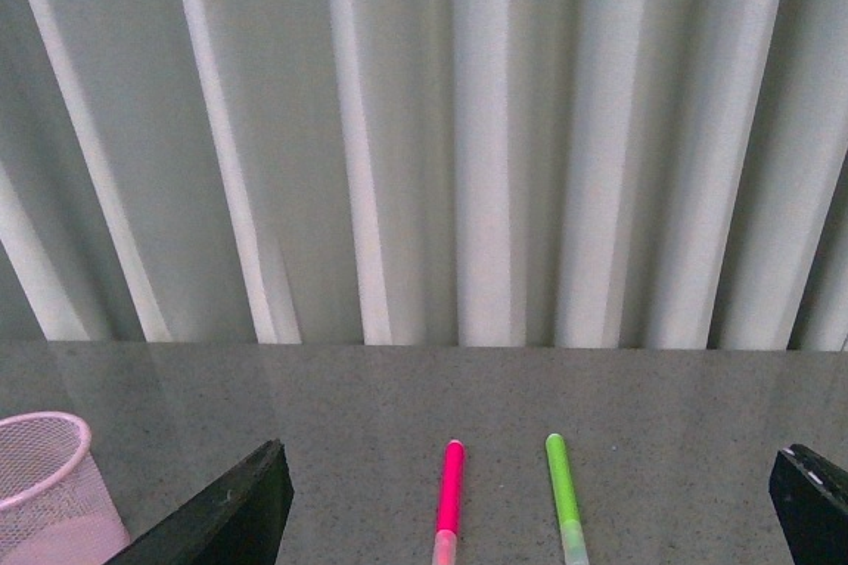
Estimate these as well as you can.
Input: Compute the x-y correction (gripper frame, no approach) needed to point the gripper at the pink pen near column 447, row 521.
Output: Move 27 millimetres left and 259 millimetres down.
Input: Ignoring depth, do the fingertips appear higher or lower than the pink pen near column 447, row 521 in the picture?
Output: In the picture, the fingertips appear higher than the pink pen near column 447, row 521.
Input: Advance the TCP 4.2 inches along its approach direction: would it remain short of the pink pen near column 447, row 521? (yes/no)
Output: yes
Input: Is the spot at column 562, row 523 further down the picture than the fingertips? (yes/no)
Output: Yes.
